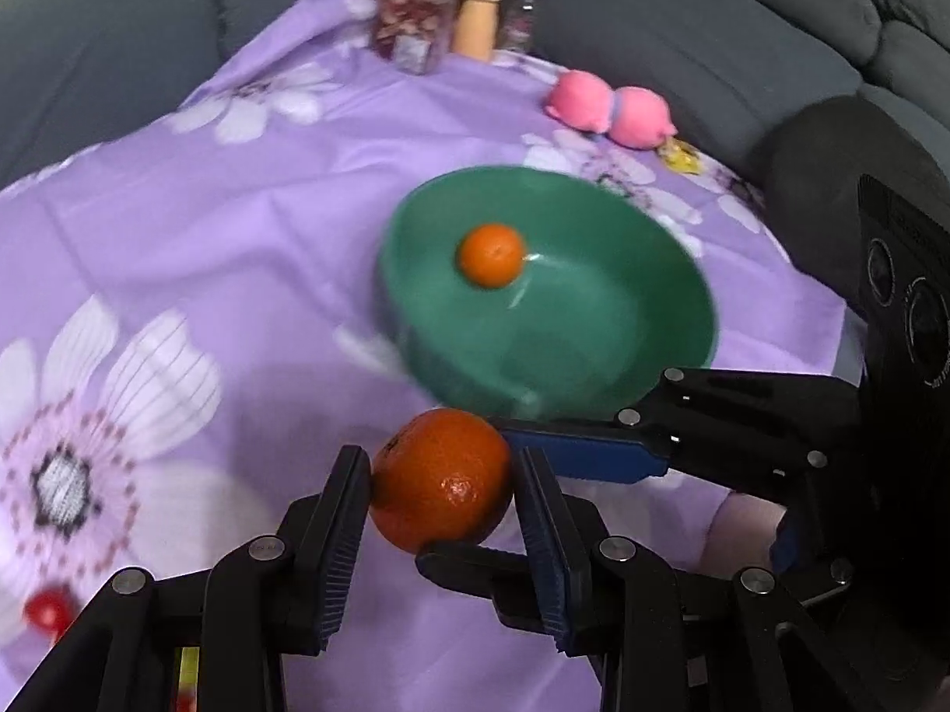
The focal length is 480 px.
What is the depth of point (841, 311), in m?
0.498
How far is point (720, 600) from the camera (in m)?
0.064
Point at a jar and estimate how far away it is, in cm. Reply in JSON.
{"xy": [411, 29], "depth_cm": 55.6}
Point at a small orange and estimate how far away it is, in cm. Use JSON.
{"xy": [491, 256], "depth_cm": 32.6}
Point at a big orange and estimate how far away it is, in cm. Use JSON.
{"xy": [443, 487], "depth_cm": 11.3}
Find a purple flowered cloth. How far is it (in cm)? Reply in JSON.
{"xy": [139, 239], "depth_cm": 32.4}
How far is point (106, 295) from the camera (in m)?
0.274
